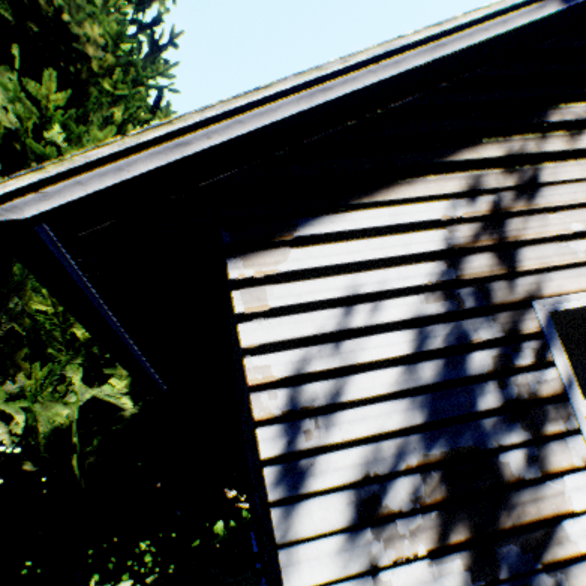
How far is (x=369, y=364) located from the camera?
3088 mm

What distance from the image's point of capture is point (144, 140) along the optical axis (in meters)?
2.86

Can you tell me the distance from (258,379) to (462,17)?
118 inches

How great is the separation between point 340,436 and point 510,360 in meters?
1.30

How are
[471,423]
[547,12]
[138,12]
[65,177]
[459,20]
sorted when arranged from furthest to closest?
[138,12] > [547,12] > [459,20] > [471,423] > [65,177]

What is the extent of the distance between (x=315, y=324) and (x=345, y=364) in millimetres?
332

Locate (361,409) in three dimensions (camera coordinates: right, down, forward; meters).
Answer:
(0.44, 0.74, 2.97)

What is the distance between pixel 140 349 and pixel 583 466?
446cm

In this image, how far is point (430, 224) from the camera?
140 inches

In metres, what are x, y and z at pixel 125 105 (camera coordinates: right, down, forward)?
(-3.41, -3.81, 10.21)

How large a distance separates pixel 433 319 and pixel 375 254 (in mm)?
620

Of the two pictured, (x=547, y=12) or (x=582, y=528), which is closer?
(x=582, y=528)

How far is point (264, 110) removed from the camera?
3.14m

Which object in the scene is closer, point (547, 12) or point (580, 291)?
point (580, 291)

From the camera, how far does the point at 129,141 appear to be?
2.84 meters

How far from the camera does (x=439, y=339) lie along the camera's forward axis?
3.21m

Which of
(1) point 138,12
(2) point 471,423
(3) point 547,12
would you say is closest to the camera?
(2) point 471,423

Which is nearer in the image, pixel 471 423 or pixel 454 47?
pixel 471 423

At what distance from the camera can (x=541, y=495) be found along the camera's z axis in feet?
9.39

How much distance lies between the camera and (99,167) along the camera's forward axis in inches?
112

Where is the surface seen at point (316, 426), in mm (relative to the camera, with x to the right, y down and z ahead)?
(154, 825, 2905)

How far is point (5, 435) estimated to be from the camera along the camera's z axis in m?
7.23

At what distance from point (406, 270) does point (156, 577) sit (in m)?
23.8
